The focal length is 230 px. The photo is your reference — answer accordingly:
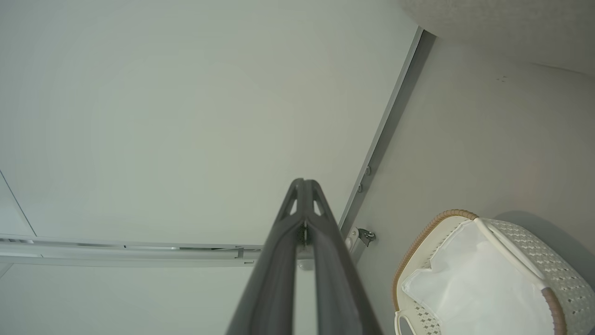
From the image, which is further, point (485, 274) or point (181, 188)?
point (181, 188)

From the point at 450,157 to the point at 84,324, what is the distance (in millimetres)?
1254

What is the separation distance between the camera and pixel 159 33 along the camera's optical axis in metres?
0.537

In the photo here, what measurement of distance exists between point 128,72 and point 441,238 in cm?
82.1

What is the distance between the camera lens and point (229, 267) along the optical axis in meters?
0.797

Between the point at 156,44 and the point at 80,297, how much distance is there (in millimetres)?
832

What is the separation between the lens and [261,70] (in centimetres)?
61.5

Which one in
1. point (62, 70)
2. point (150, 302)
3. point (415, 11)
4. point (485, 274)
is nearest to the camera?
point (415, 11)

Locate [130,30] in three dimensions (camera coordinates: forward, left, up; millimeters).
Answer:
(524, 397, 326)

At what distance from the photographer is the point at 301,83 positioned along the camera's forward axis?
0.647 metres

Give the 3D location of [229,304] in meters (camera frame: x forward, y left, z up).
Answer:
(0.788, 0.235, -0.480)

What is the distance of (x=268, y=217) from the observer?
0.901m

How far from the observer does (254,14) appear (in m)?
0.545

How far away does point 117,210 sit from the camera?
78.4 centimetres

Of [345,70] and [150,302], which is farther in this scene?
[150,302]

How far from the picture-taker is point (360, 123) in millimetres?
736

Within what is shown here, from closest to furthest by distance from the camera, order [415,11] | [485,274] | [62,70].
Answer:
[415,11]
[485,274]
[62,70]

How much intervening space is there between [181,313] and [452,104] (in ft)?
3.465

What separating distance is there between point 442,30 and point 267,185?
25.53 inches

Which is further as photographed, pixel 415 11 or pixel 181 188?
pixel 181 188

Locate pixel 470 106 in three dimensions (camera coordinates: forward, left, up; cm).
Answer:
(52.1, -40.5, 14.0)

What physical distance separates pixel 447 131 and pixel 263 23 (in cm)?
53.9

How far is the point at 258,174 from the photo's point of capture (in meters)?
0.788
